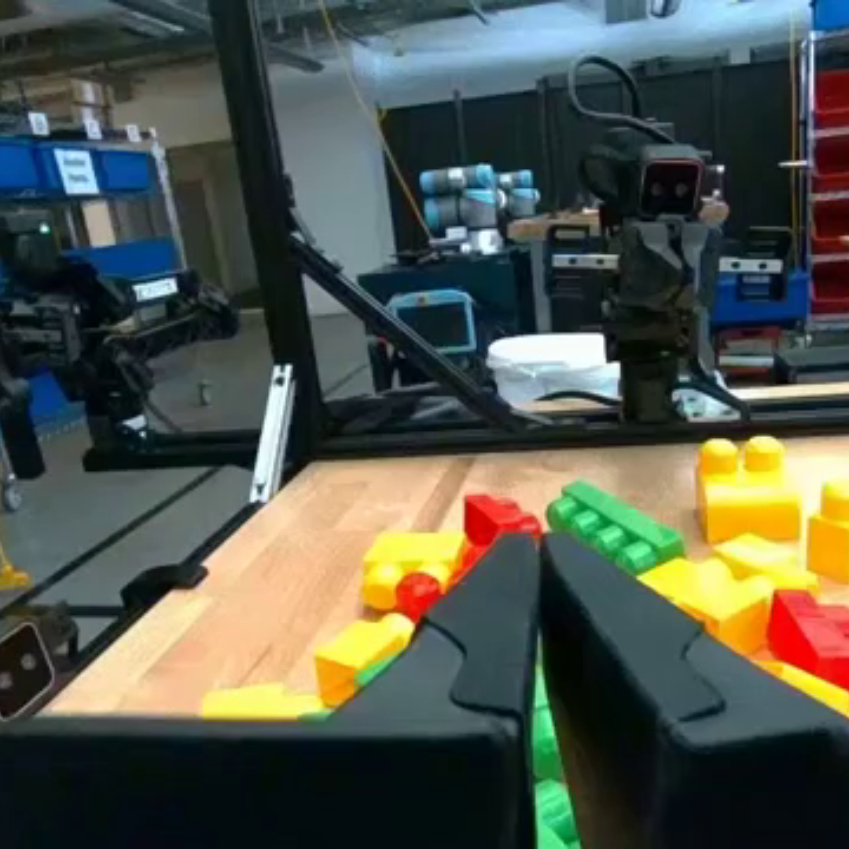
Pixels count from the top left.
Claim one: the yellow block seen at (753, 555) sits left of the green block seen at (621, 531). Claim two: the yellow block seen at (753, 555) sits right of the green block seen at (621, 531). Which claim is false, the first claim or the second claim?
the first claim
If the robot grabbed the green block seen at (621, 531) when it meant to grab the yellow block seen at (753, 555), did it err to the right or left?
left
